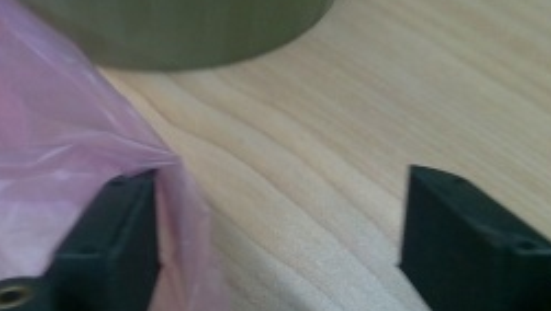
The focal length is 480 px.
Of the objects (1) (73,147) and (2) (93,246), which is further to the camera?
(1) (73,147)

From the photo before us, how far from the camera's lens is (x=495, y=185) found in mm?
163

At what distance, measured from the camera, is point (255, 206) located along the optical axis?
14.5cm

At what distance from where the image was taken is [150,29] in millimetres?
158

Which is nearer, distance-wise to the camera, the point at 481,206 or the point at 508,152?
the point at 481,206

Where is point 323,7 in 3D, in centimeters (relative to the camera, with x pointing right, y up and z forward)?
(1.9, 6.0, 19.7)

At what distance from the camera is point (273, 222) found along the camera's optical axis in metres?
0.143

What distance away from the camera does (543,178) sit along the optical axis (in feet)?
0.550

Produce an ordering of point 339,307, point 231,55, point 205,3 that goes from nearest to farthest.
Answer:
point 339,307, point 205,3, point 231,55

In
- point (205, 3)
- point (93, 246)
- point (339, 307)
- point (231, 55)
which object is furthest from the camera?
point (231, 55)

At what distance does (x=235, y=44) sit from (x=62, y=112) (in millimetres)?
65

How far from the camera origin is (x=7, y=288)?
6.1cm

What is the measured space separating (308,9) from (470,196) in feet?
0.392

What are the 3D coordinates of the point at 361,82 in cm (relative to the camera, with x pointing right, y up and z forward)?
(3.2, 2.8, 18.3)

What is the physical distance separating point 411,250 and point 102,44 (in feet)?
0.407

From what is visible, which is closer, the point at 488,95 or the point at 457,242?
the point at 457,242

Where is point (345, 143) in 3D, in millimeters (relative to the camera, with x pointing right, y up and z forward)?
(23, 4, 164)

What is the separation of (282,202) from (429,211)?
0.062 m

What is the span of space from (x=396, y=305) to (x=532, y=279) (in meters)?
0.067

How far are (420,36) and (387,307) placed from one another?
119 millimetres

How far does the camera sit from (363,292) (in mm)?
134

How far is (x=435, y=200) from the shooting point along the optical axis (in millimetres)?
89

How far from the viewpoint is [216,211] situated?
14.2cm
